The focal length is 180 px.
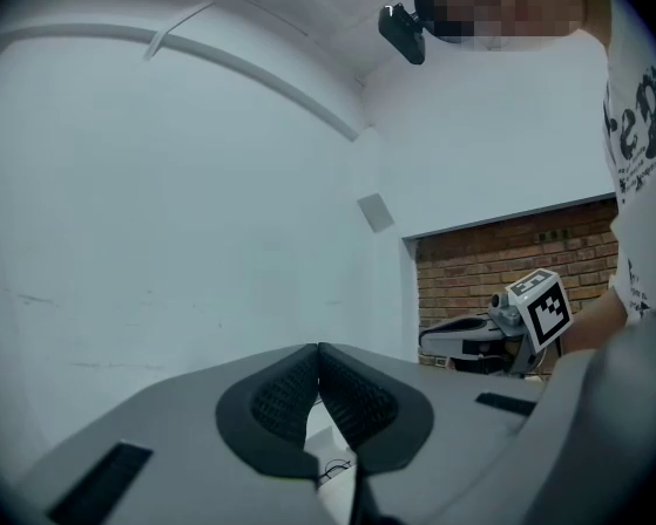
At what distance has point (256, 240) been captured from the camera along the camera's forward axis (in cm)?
57.9

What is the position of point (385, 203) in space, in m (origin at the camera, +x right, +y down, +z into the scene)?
(0.334, -0.341, 0.973)

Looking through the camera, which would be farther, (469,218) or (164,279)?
(469,218)

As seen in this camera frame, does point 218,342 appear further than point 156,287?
Yes

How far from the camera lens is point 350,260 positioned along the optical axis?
919 millimetres

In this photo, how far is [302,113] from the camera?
2.679 feet

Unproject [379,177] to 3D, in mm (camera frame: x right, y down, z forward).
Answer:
(312, -507, 981)

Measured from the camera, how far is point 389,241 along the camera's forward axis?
1.06 meters

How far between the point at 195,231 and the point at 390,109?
5.323 feet

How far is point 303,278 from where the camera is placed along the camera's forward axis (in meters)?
0.70

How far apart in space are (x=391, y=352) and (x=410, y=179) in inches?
41.79

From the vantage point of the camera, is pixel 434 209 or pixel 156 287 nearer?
pixel 156 287

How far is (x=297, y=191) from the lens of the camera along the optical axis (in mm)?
733

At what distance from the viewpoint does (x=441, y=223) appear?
2.901ft

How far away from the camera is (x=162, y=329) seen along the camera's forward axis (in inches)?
13.79

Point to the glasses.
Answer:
[333,469]

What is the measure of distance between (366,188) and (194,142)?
2.882 ft

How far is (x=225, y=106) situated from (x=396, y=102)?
1.31 meters
